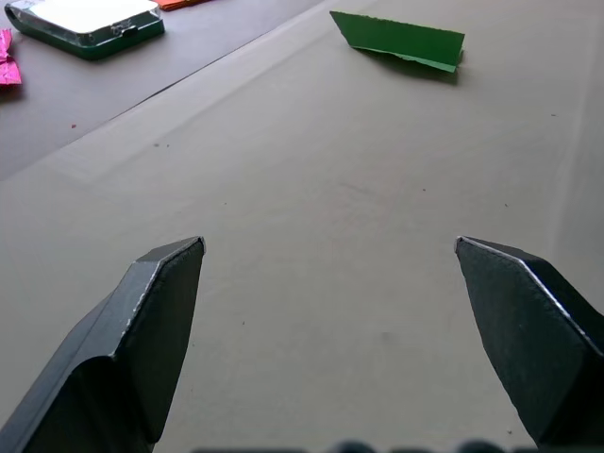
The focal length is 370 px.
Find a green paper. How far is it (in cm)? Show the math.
Pixel: (435, 47)
Edges: (337, 26), (459, 53)
Span in pixels = sqrt((459 - 337)^2 + (53 - 26)^2) = 125 px
True span ≈ 11.7 cm
Depth = focal length * true span / span in pixels = 370 * 11.7 / 125 = 34.6 cm
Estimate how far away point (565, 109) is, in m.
0.29
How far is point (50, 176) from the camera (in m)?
0.24
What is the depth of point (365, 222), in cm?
21.3
